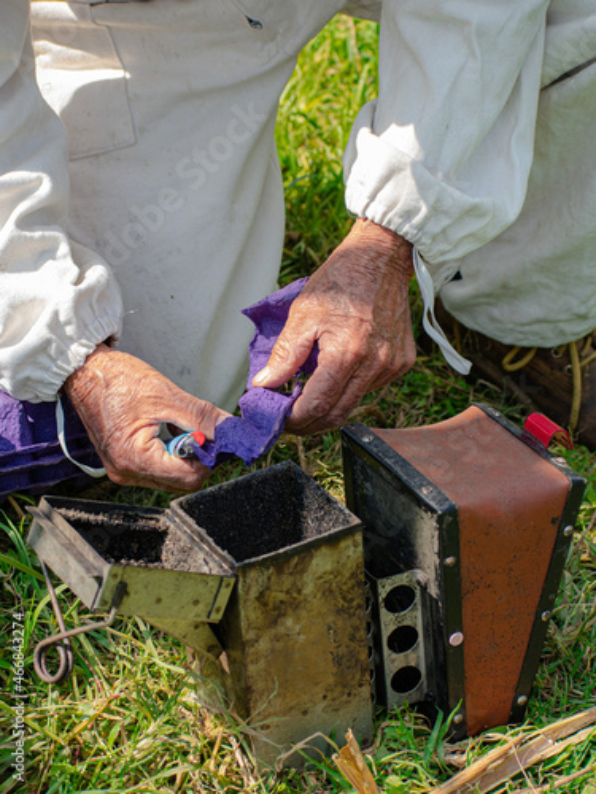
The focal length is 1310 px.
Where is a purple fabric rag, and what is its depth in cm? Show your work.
Position in the image: (258, 399)
Opposite edges: (237, 456), (293, 281)
Apparent size = sqrt((293 - 237)^2 + (456 - 281)^2) = 184 px
Real size ≈ 14.3 cm
Depth = focal length * real size / apparent size = 1310 * 14.3 / 184 = 101.8 cm
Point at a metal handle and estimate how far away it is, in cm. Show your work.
Position in the image: (67, 634)
Opposite edges: (38, 675), (119, 582)
Apparent size = sqrt((119 - 38)^2 + (675 - 582)^2) = 123 px
Real size ≈ 8.8 cm
Depth = focal length * real size / apparent size = 1310 * 8.8 / 123 = 93.7 cm
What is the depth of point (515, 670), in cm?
101.8
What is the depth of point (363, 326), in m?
1.051
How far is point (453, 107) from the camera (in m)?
1.089
